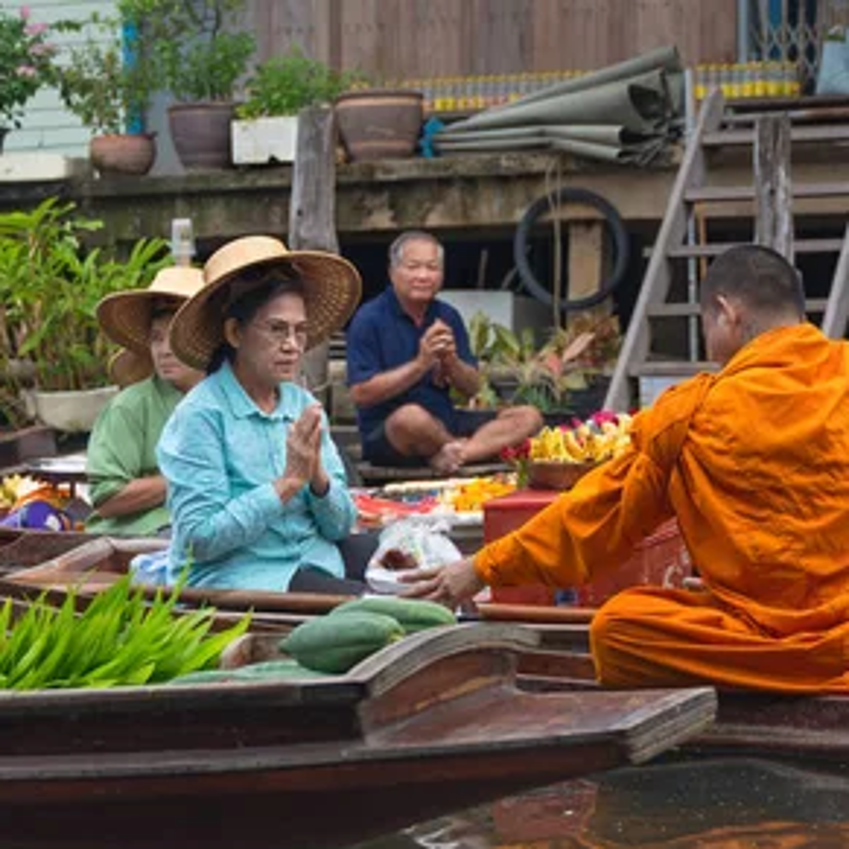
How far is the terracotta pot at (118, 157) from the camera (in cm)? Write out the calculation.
Endpoints: (88, 154), (156, 154)
Physical size ≈ 38.3 cm
Size in pixels = 156 - 88 = 68 px
Focal length ≈ 2500 px
Depth = focal length * physical size / size in pixels = 2500 * 38.3 / 68 = 1408.1 cm
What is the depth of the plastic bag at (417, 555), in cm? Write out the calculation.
Endpoints: (365, 574), (448, 527)
Physical size ≈ 29.1 cm
Size in pixels = sqrt((448 - 365)^2 + (574 - 527)^2) = 95 px
Depth = focal length * physical size / size in pixels = 2500 * 29.1 / 95 = 765.8 cm
